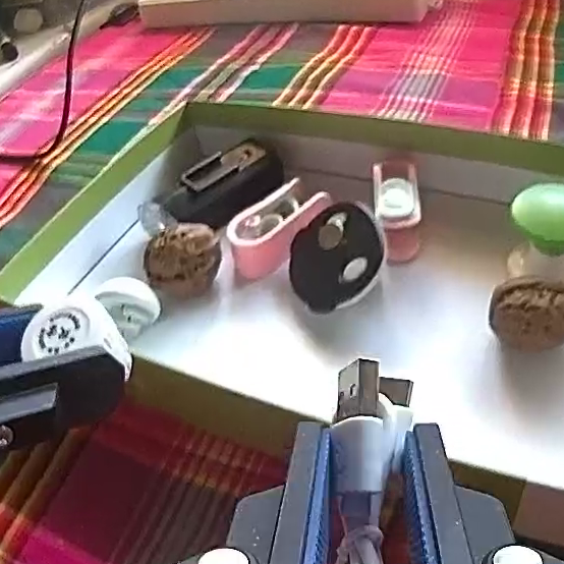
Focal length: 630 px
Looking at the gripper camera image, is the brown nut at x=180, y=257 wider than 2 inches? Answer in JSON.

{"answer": false}

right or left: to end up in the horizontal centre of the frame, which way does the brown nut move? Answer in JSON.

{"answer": "right"}

